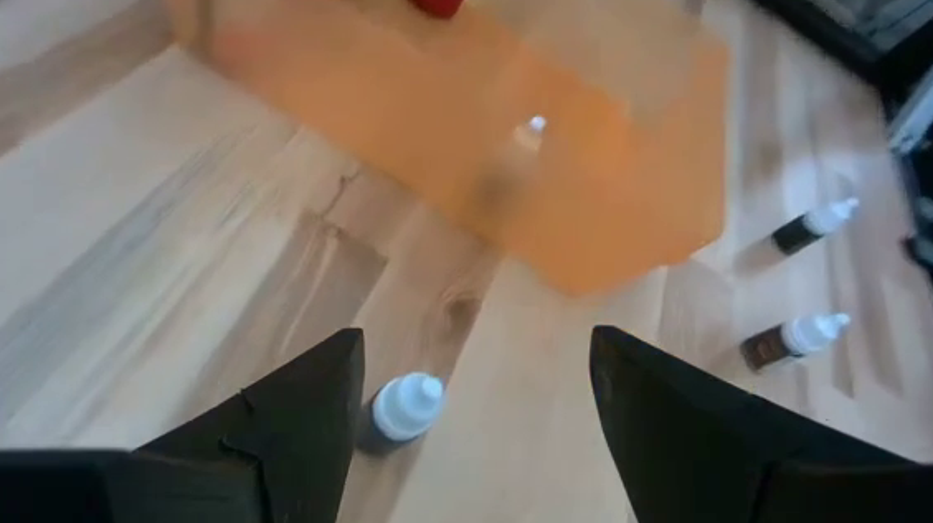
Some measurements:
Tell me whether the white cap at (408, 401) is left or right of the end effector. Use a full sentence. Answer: To grasp the white cap at (408, 401), the jaws have to slide left.
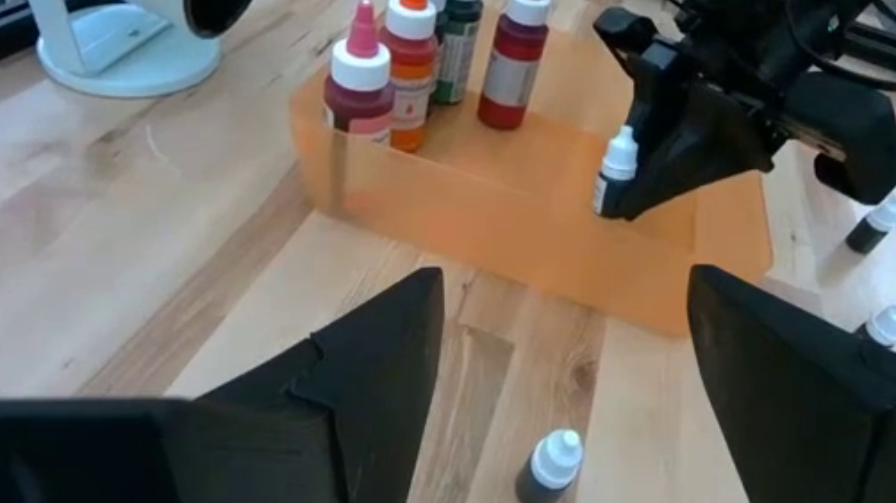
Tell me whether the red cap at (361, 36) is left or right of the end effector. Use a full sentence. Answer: To grasp the red cap at (361, 36), the jaws have to slide left.
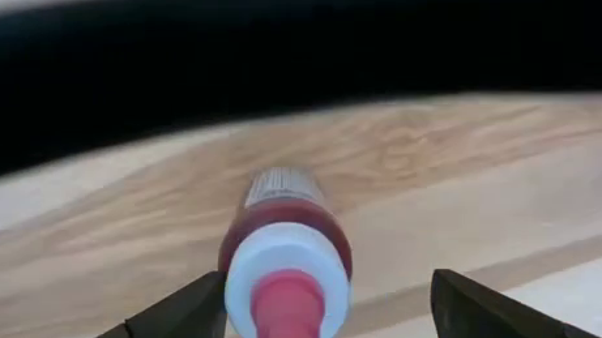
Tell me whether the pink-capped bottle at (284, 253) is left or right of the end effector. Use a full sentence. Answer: To grasp the pink-capped bottle at (284, 253), the jaws have to slide left.
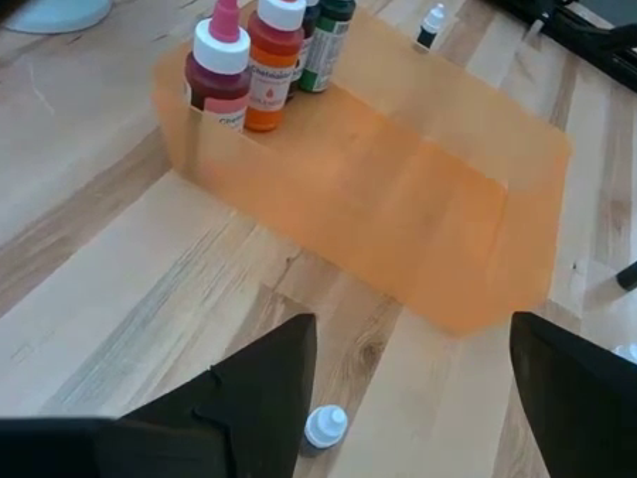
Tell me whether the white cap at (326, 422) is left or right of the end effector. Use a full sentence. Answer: To grasp the white cap at (326, 422), the jaws have to slide left.
